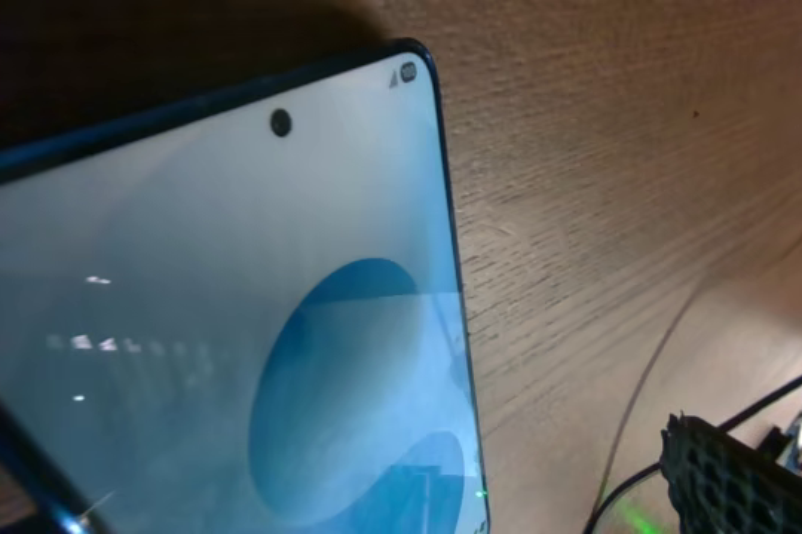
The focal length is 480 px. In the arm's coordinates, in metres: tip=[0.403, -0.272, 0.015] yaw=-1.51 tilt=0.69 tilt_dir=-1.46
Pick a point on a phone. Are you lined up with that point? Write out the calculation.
Phone: pixel (238, 386)
Spot straight below the gripper: (416, 389)
Gap right in the image ≈ -0.036 m
Gap up in the image ≈ 0.021 m
Image right, in the arm's axes = (cos(yaw), sin(yaw)) = (cos(-1.51), sin(-1.51)) = (0.061, -0.998)
Image up, in the arm's axes = (-sin(yaw), cos(yaw)) = (0.998, 0.061)
Move = gap right · image right + gap up · image up = -0.036 · (0.061, -0.998) + 0.021 · (0.998, 0.061) = (0.019, 0.037) m
New position = tip + move = (0.403, -0.272) + (0.019, 0.037) = (0.422, -0.235) m
Length of the move = √(0.019² + 0.037²) = 0.042 m
Lined up (within 0.02 m)? 0.042 ≥ 0.02, so no
